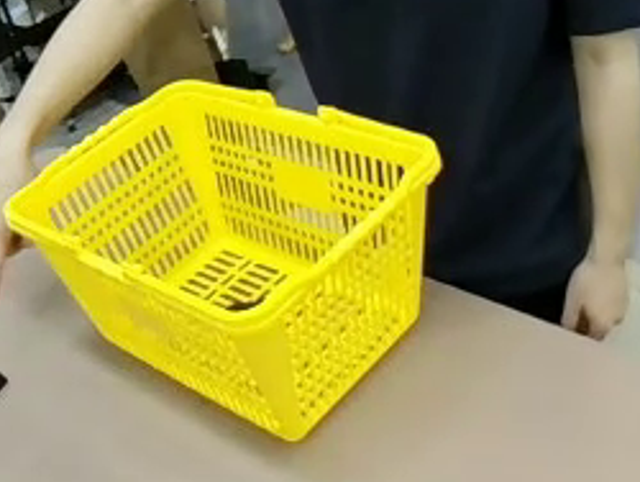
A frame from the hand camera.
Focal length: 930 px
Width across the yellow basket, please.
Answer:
0.368 meters
